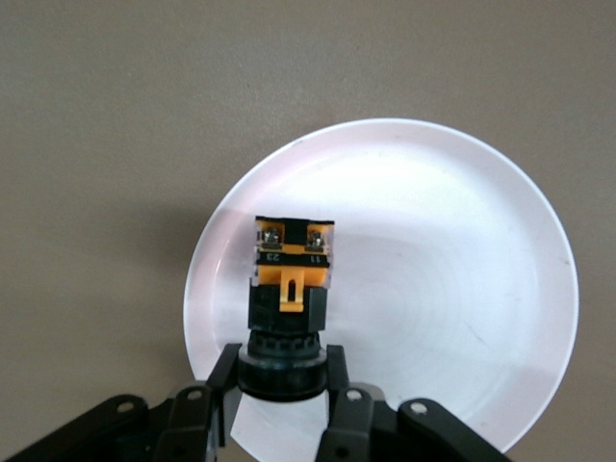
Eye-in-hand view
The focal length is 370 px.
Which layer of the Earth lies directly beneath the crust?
The mantle

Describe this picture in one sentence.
A black gripper holds a black and orange electrical component above a pale round plate on a plain grey-brown surface.

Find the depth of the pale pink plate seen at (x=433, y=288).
18.4 cm.

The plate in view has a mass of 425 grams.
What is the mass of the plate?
425 grams

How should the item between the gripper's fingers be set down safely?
Lower it gently and open the fingers only once it is supported.

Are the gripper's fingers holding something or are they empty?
They are holding something.

